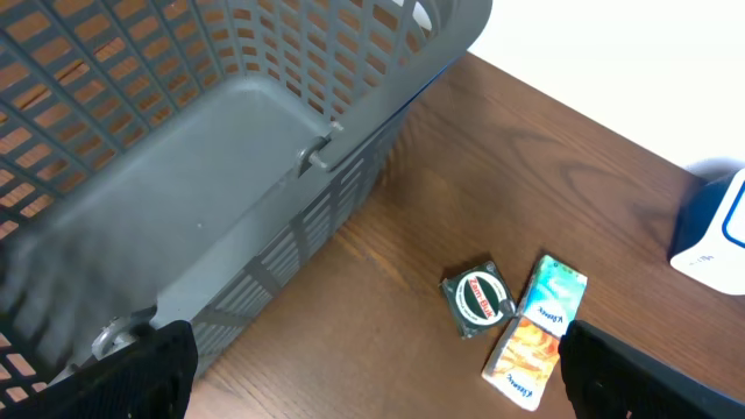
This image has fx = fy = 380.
Q: Is the grey basket located at <182, 233> leftwards compared to the claw? (yes/no)
A: Yes
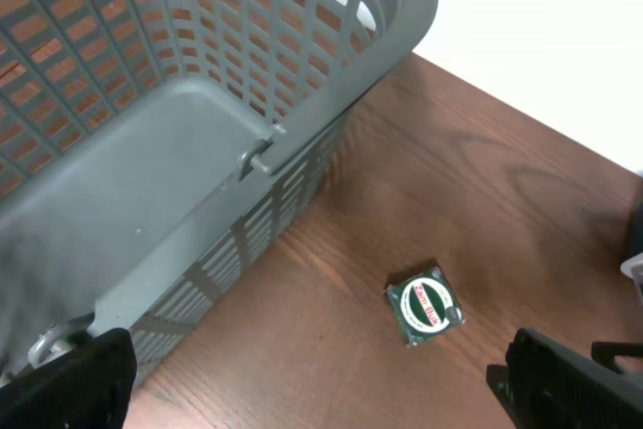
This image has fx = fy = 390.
Q: Is the green packet located at <423, 298> leftwards compared to the claw? (yes/no)
A: No
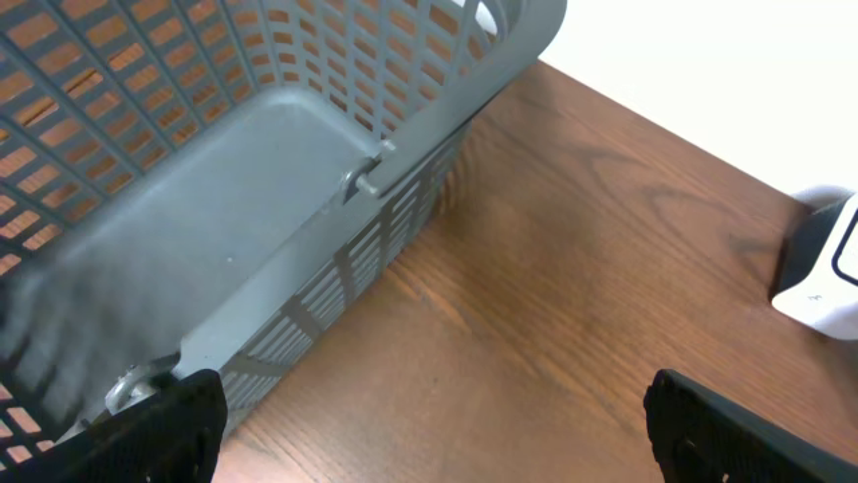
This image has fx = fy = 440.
Q: Is the grey basket located at <263, 116> leftwards compared to the claw? (yes/no)
A: Yes
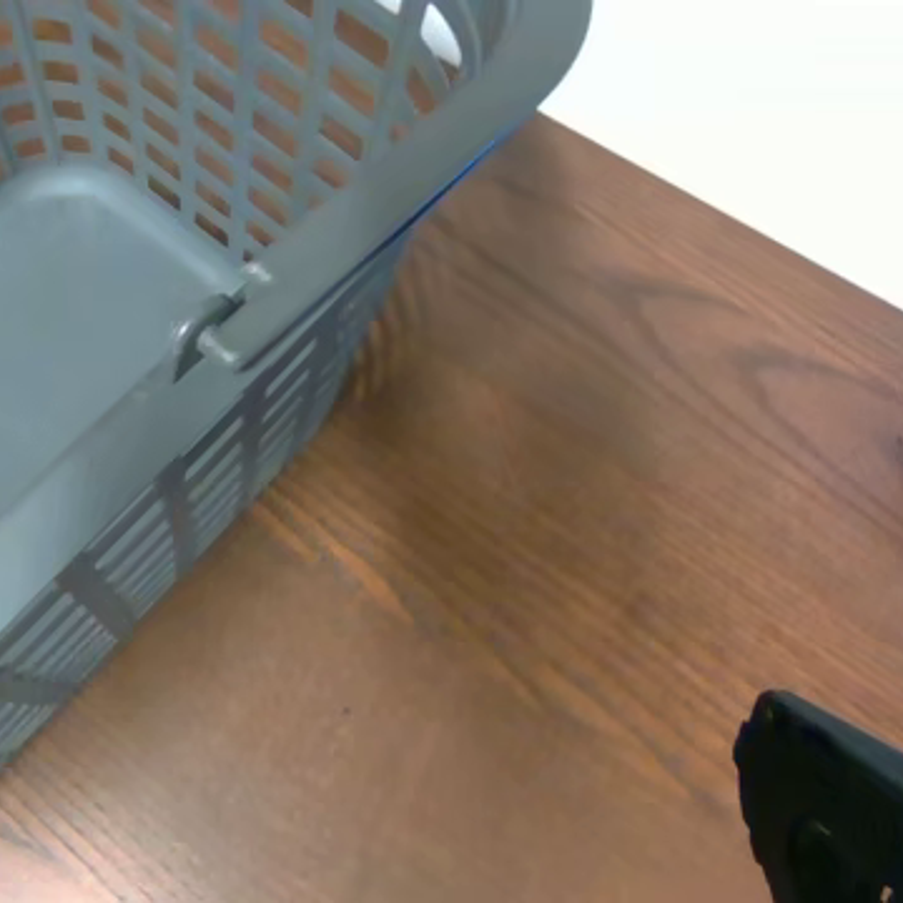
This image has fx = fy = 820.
Q: Is the grey basket located at <79, 199> leftwards compared to the claw? (yes/no)
A: Yes
